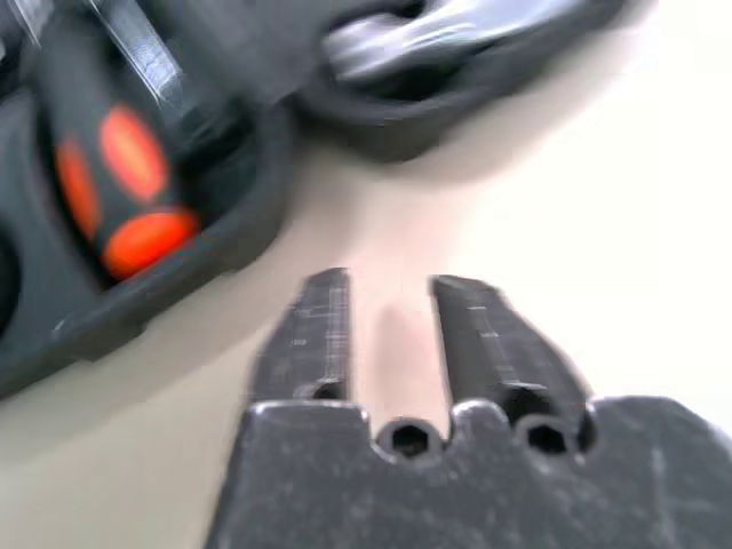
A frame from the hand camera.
(1) What's the camera's distance to the spot at (693, 191)? No need to be exact. Spell it out.
Solution: Thirteen centimetres
(2) What's the camera's distance to the spot at (335, 371)? No need to be exact. Spell it out.
Solution: Seven centimetres
(3) What's the camera's distance to the spot at (128, 203)? No need to be exact. Spell it out.
Solution: Eleven centimetres
(4) What's the camera's distance to the spot at (484, 129)? No need to be exact. Spell it out.
Solution: Fourteen centimetres
(5) What's the camera's distance to the spot at (506, 407)? No need to be exact. Spell it out.
Solution: Seven centimetres
(6) What's the camera's distance to the spot at (307, 304)? No need to be exact. Spell it out.
Solution: Nine centimetres
(7) How far is the spot at (26, 508) from where the picture was taken? No need to be exact. Spell it out.
Solution: Eleven centimetres
(8) If you stretched a string from the spot at (307, 304) straight to the spot at (335, 371), how long would it be? No need to be exact. Spell it out.
Solution: Two centimetres
